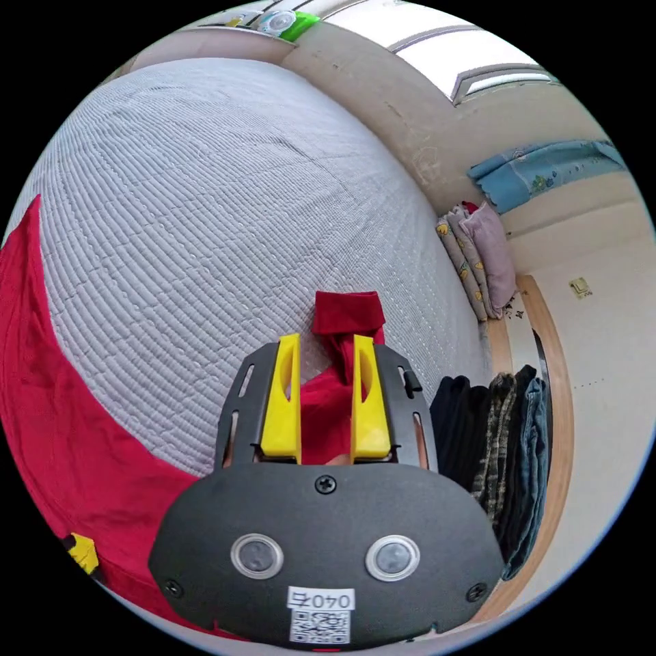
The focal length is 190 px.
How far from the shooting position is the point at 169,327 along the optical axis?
12.7cm

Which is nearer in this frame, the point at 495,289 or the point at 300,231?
the point at 300,231

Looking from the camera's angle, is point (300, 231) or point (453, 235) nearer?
point (300, 231)

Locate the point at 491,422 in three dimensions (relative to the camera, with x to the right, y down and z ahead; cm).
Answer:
(30.6, 16.5, 26.0)

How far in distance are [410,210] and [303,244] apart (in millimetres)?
627

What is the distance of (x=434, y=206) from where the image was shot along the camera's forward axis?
3.394 ft

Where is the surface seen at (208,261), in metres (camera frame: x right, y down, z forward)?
(-0.118, -0.072, 0.157)

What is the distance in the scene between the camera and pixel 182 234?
0.142m

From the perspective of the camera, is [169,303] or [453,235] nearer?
[169,303]

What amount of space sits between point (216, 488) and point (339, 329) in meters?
0.180

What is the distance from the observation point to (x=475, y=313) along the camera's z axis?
975 millimetres

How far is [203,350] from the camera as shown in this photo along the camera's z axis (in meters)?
0.143

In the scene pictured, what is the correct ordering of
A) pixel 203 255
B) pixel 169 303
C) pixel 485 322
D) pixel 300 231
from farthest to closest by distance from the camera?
pixel 485 322 > pixel 300 231 > pixel 203 255 > pixel 169 303

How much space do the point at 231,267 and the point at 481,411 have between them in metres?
0.450

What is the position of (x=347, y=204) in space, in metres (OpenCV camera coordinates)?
(0.037, -0.264, 0.336)

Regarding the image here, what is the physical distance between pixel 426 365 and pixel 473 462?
23.0 cm

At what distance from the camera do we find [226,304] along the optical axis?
16.4 cm

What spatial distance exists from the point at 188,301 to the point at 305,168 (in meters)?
0.330

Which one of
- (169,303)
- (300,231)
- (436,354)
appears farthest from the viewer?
(436,354)

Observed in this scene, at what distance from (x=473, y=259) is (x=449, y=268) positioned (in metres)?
0.227

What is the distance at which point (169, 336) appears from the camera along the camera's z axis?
0.126 metres

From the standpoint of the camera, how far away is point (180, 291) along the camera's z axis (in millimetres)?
137

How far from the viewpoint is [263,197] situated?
0.212 m
